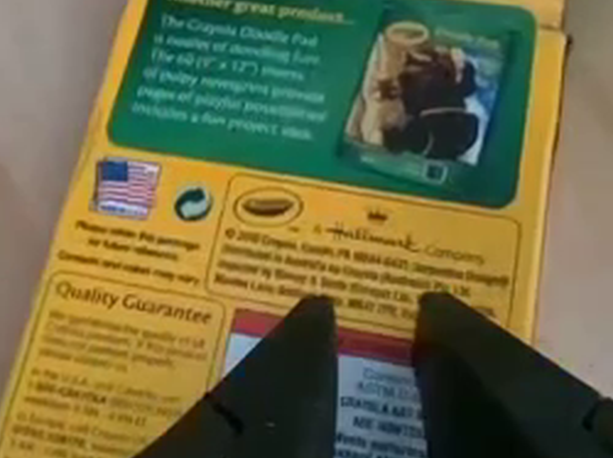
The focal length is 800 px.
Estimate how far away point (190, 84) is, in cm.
12.9
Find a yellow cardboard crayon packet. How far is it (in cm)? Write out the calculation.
Position in the image: (315, 160)
Opposite edges: (64, 204), (535, 291)
Apparent span = sqrt((535 - 64)^2 + (291 - 204)^2) = 479 px
Actual span: about 7.3 cm
Depth = focal length * actual span / apparent span = 800 * 7.3 / 479 = 12.2 cm
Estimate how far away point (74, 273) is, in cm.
12.2
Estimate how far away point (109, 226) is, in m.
0.124
